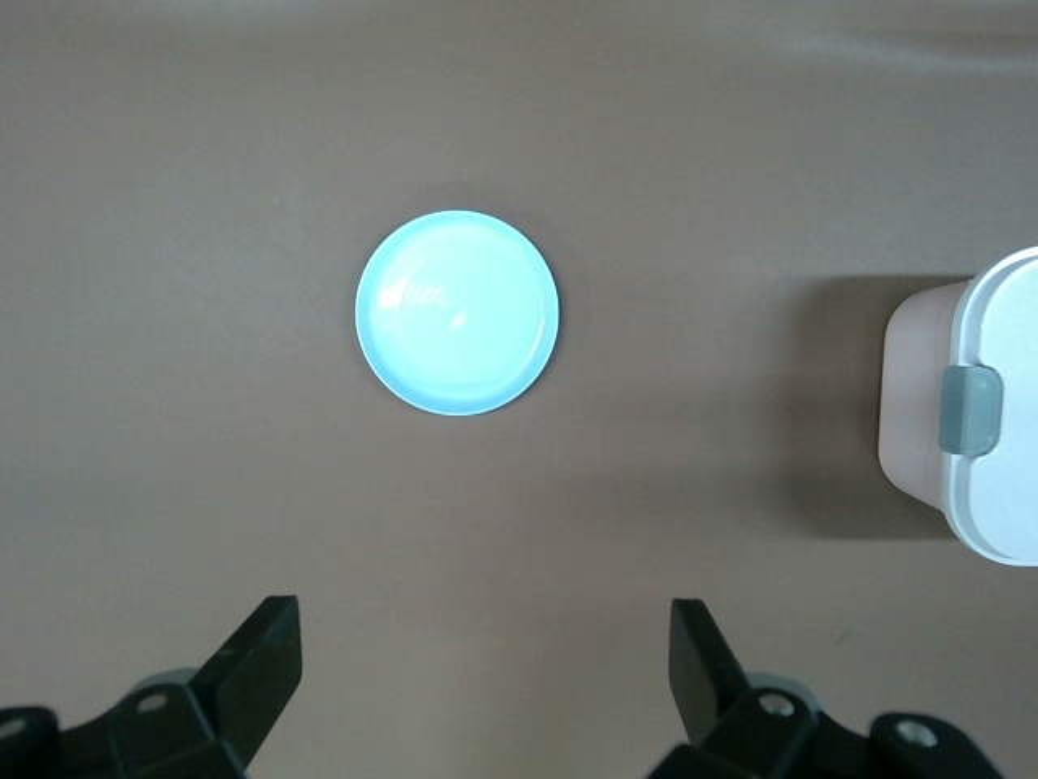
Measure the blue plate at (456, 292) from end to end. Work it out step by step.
Physical size: about 18.5 cm
Opposite edges: (457, 211), (457, 414)
Size in the image = 414 - 211 = 203 px
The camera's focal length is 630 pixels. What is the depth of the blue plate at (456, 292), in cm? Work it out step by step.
Depth = focal length * physical size / size in the image = 630 * 18.5 / 203 = 57.4 cm
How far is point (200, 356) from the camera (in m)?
0.588
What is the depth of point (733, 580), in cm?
62.1
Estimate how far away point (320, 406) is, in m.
0.595
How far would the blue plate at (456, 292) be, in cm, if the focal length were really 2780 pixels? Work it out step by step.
Depth = focal length * physical size / size in the image = 2780 * 18.5 / 203 = 253.3 cm
